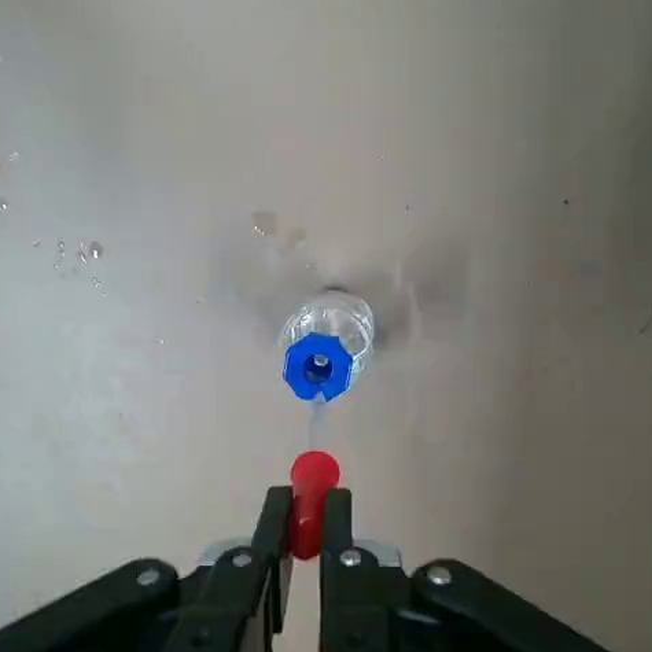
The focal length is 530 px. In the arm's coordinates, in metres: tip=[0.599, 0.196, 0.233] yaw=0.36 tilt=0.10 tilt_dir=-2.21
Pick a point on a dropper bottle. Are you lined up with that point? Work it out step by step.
Dropper bottle: at (327, 346)
Where the gripper would land: (345, 393)
Error right in the image ≈ -0.009 m
Error up in the image ≈ 0.025 m
Image right, in the arm's axes = (cos(yaw), sin(yaw)) = (cos(0.36), sin(0.36)) = (0.936, 0.352)
Image up, in the arm's axes = (-sin(yaw), cos(yaw)) = (-0.352, 0.936)
Move = error right × image right + error up × image up = -0.009 × (0.936, 0.352) + 0.025 × (-0.352, 0.936) = (-0.017, 0.020) m
New position = tip + move = (0.599, 0.196) + (-0.017, 0.020) = (0.582, 0.216) m
Length of the move = √((-0.017)² + 0.020²) = 0.026 m
Lined up (within 0.02 m)? 0.026 ≥ 0.02, so no
